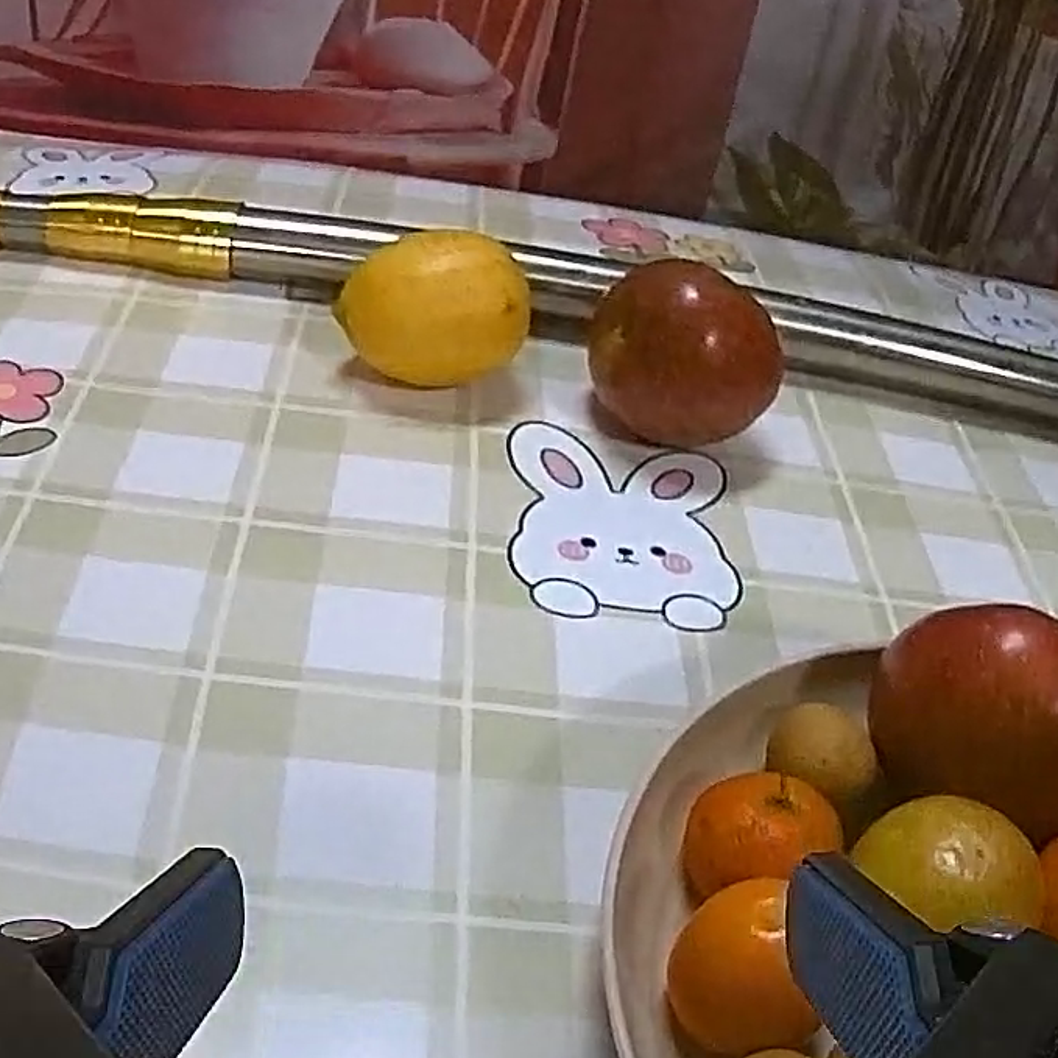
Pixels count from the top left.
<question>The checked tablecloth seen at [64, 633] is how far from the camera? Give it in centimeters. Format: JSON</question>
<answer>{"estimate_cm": 28.5}</answer>
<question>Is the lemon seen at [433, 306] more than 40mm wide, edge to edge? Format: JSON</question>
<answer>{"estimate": true}</answer>
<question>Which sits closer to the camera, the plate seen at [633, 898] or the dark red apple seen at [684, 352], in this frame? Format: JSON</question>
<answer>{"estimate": "plate"}</answer>
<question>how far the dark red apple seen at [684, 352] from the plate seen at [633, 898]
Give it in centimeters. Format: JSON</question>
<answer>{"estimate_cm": 19.5}</answer>
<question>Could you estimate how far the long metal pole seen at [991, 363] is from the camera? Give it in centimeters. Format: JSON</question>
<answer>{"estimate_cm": 44.4}</answer>
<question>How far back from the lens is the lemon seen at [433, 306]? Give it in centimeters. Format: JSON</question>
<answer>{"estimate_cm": 36.5}</answer>
